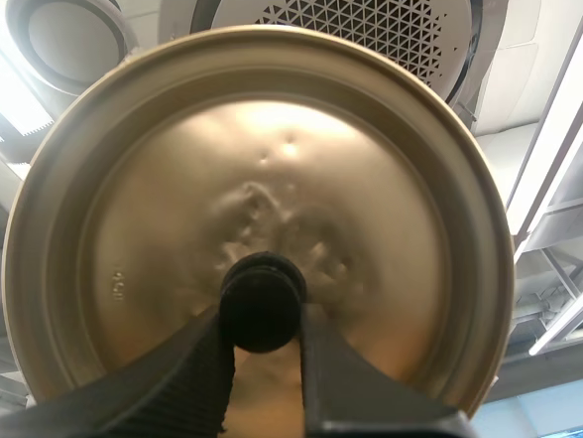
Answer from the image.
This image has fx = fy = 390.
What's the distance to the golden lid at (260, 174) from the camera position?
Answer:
Estimated at 14.7 cm.
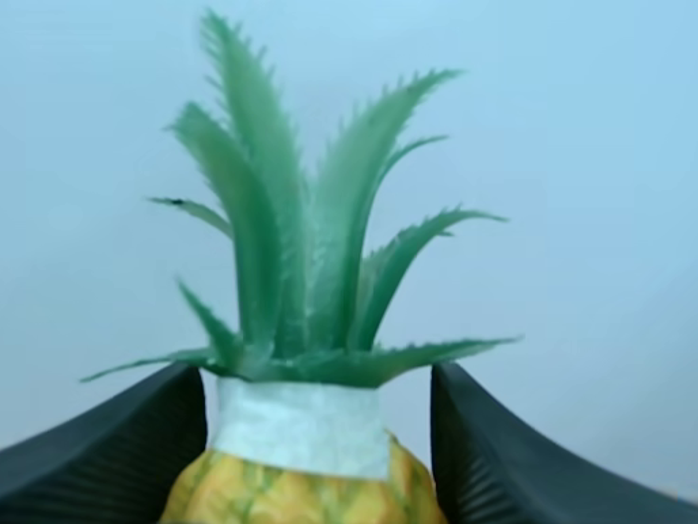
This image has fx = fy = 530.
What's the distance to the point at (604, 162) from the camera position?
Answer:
Estimated at 28.3 cm.
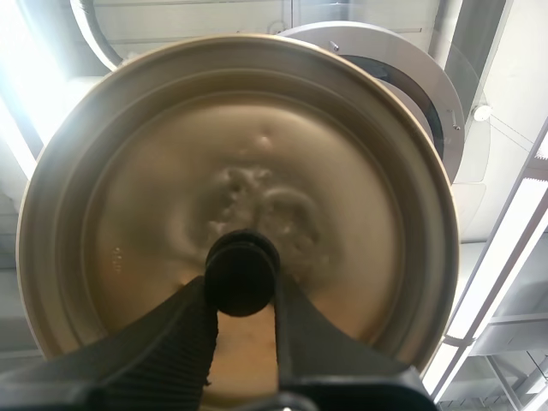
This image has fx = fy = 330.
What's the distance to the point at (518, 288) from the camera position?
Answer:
Estimated at 189.0 cm.
